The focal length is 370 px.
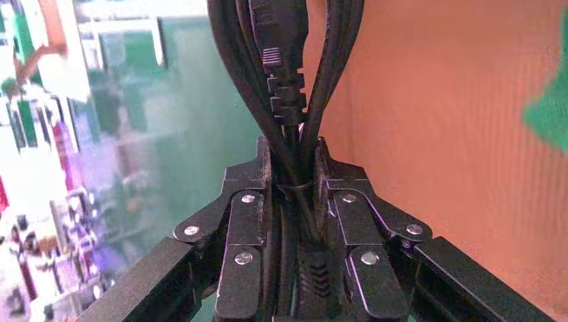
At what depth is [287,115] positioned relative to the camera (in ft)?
0.462

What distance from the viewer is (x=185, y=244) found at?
0.330ft

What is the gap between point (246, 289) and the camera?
3.35 inches

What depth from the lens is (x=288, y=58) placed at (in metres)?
0.134

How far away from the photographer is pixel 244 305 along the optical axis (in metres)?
0.081

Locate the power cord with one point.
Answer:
(283, 48)

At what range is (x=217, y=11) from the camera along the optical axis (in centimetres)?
12.3
